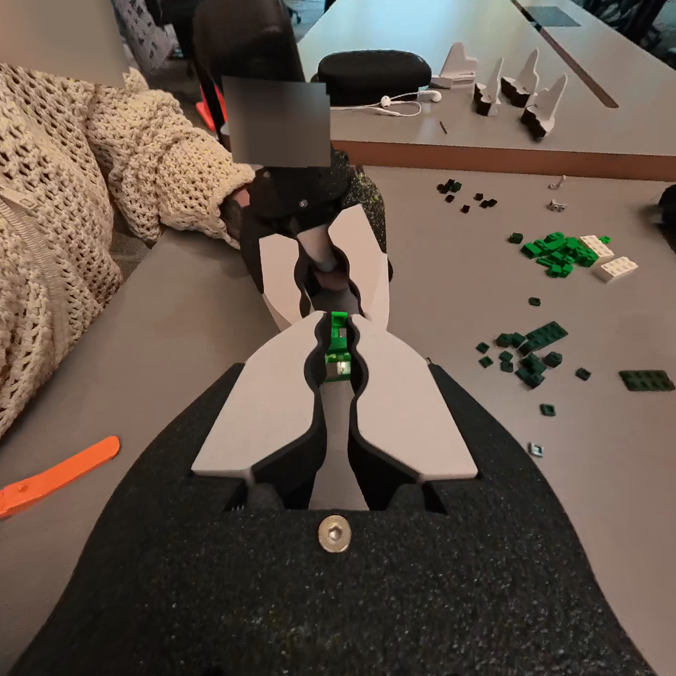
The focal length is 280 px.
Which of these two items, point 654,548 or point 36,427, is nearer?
point 654,548

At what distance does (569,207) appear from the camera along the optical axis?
1.142ft

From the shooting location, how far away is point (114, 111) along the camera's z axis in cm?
28.0

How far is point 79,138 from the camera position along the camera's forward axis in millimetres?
252

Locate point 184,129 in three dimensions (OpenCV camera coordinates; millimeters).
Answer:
(-164, -223, 303)

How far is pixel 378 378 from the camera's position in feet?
0.291

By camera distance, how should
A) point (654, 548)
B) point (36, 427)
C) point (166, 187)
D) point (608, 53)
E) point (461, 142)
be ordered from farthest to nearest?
point (608, 53) > point (461, 142) > point (166, 187) > point (36, 427) > point (654, 548)

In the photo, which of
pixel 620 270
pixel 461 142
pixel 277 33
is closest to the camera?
pixel 277 33

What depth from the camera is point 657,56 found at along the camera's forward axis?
2.620 metres

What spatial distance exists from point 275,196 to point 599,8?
5.464 m

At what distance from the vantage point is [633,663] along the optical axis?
0.131 feet

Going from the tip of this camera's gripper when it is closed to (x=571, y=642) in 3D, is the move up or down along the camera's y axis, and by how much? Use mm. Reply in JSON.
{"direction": "down", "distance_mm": 51}

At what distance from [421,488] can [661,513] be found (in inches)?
8.97

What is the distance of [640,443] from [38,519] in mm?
407

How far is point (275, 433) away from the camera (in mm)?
71

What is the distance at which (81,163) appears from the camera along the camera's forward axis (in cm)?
24.9

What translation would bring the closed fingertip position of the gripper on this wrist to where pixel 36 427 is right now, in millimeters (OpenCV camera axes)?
(-230, 78, 73)

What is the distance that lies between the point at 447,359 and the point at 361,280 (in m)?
0.119

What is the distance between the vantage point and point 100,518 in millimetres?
55

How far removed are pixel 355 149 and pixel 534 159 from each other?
0.791 feet

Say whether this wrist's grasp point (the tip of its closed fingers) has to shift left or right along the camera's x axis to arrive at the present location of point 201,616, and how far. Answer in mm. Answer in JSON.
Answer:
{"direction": "left", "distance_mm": 20}

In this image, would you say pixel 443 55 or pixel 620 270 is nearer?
pixel 620 270

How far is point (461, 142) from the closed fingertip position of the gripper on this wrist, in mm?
393

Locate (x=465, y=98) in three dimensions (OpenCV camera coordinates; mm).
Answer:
(212, -399, 472)

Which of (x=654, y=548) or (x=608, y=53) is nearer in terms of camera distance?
(x=654, y=548)

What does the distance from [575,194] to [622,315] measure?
0.652 ft

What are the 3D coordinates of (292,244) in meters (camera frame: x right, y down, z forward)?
(-0.030, -0.061, 0.184)
